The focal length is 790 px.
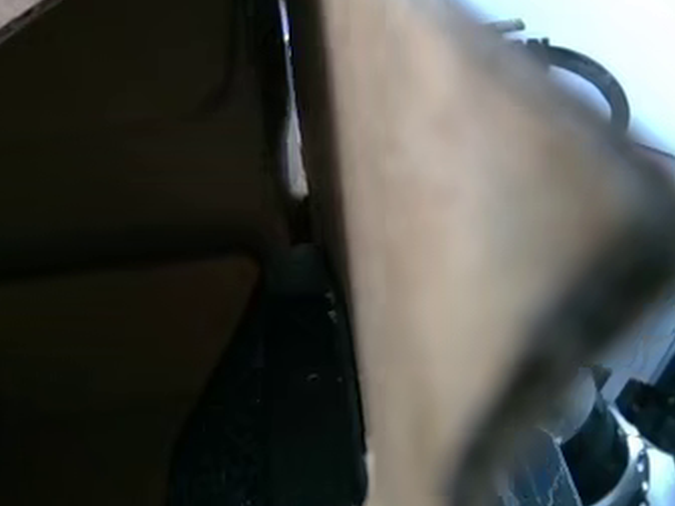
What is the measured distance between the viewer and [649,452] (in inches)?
15.27

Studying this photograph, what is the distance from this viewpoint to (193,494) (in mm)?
66

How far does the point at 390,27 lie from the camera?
6.7 cm

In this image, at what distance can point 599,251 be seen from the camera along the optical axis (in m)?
0.037

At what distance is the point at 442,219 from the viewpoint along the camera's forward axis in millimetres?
56

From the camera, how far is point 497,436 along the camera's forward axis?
49 millimetres

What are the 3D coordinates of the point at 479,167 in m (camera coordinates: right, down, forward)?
(0.009, -0.005, 0.050)

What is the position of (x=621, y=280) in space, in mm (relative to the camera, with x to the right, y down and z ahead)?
(13, 1, 38)

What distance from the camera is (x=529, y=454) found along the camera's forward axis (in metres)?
0.066

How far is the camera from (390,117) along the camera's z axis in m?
0.068

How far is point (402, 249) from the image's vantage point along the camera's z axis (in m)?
0.067

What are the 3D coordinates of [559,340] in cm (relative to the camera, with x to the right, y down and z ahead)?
(1.1, 0.4, 4.0)
